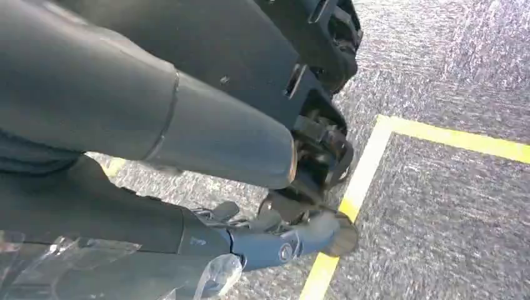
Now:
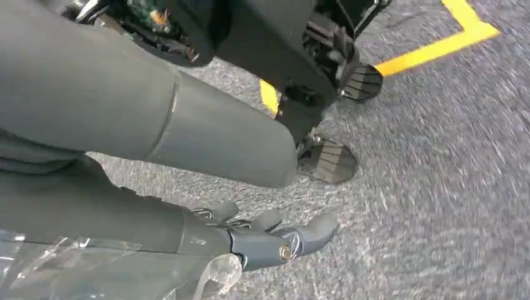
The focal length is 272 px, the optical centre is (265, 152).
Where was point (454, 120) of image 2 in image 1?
[445, 207]
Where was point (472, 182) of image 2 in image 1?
[465, 279]
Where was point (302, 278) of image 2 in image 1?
out of view
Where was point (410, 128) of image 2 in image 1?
[401, 211]
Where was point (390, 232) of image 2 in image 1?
out of view
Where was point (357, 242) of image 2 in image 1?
out of view
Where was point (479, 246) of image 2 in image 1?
out of view
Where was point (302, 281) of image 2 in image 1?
out of view
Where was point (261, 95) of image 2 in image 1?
hidden
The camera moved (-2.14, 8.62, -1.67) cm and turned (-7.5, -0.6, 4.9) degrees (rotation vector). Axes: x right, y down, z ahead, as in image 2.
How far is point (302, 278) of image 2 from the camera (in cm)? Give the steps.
In image 1: out of view, so can't triangulate
Depth ≈ 65.1 cm
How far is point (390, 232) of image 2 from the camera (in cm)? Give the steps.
In image 1: out of view, so can't triangulate
Depth ≈ 62.3 cm
